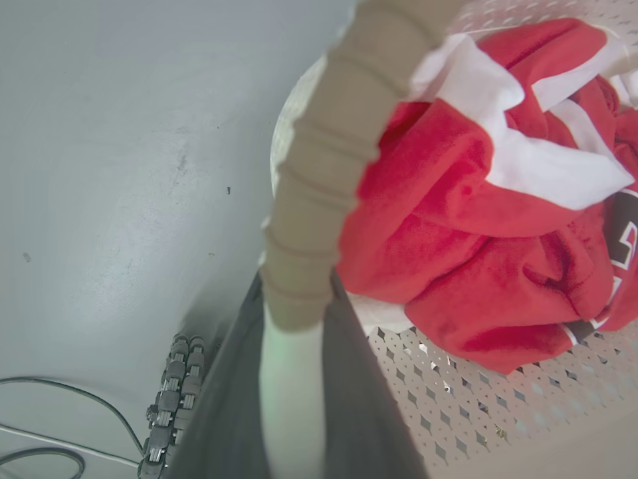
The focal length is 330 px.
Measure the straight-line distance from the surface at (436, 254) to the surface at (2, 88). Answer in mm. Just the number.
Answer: 515
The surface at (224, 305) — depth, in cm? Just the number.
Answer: 47.0
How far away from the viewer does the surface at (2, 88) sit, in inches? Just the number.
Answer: 14.0
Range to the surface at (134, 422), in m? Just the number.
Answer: 0.487
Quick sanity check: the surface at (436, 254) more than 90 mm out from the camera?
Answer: yes
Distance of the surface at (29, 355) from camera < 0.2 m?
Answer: no
